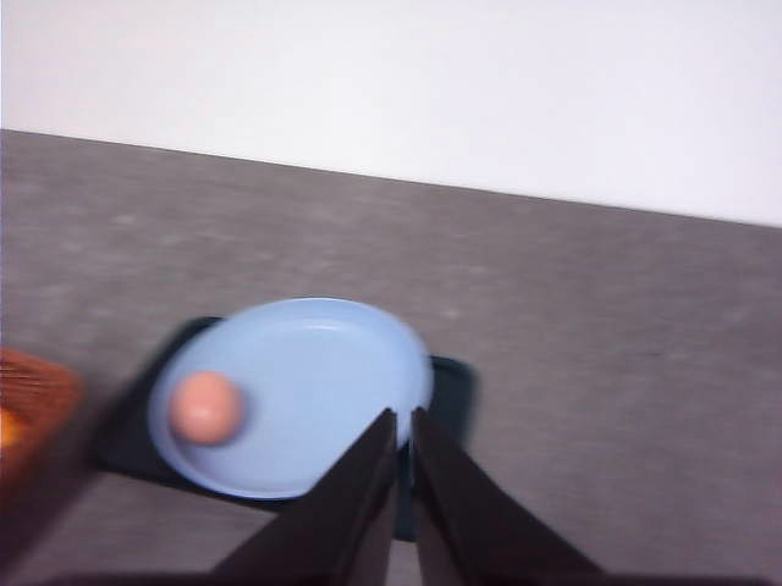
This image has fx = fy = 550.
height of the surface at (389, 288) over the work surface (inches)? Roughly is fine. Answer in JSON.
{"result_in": 0}
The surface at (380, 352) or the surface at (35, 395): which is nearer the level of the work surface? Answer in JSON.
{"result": "surface at (380, 352)"}
